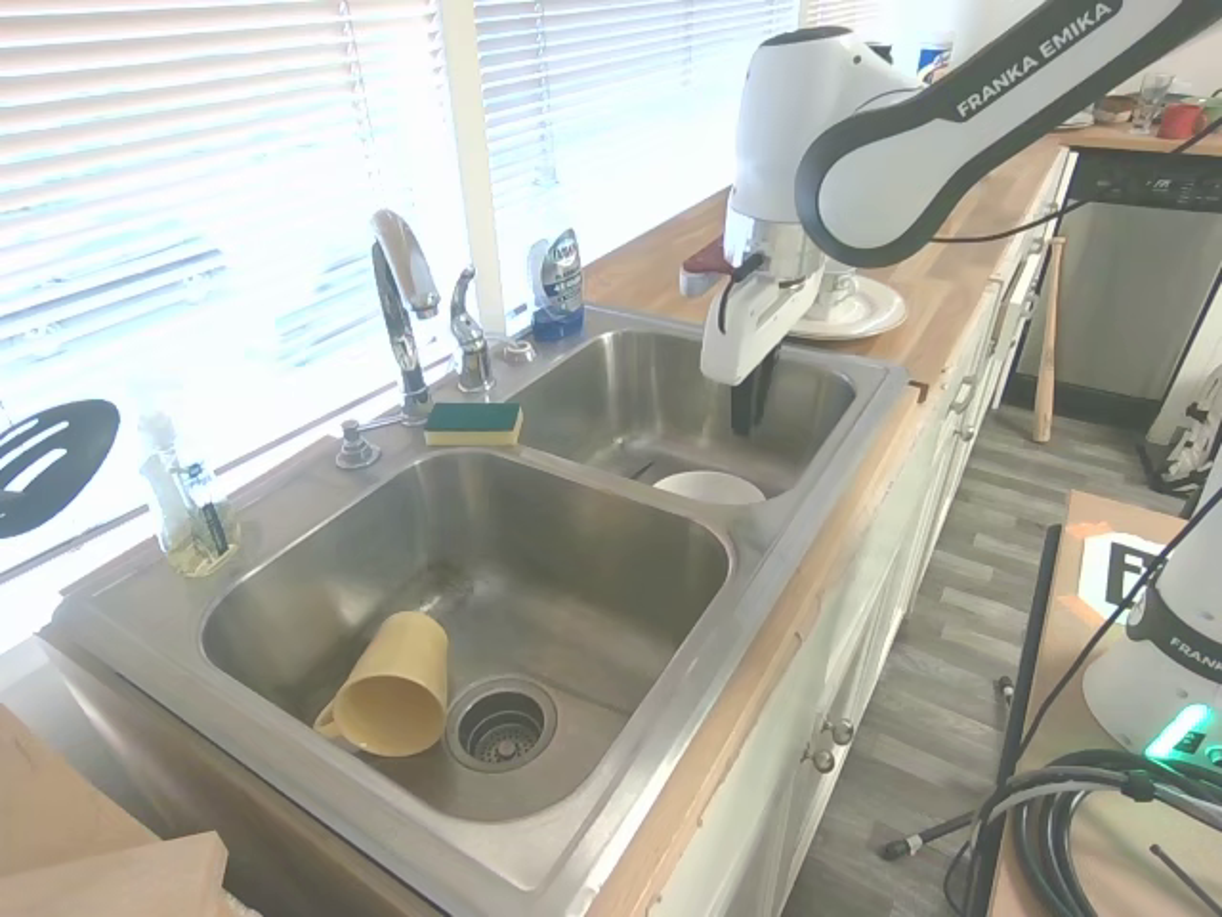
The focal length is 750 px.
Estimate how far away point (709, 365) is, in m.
0.639
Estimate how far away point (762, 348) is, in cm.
67.0
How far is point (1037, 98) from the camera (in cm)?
43.7
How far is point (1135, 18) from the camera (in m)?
0.407
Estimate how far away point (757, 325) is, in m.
0.642
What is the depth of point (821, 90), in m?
0.552
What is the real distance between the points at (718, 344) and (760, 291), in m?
0.055
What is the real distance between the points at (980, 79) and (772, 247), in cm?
20.2
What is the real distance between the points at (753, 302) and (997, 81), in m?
0.224
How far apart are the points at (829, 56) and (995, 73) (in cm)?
14.0
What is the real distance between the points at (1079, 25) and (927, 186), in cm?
10.7
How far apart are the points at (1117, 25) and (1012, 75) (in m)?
0.053
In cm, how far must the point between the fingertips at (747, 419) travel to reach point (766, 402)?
2.6
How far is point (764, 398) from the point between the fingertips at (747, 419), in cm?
2.7
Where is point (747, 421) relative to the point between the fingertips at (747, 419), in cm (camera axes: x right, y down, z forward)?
-0.5, 0.3, -3.0
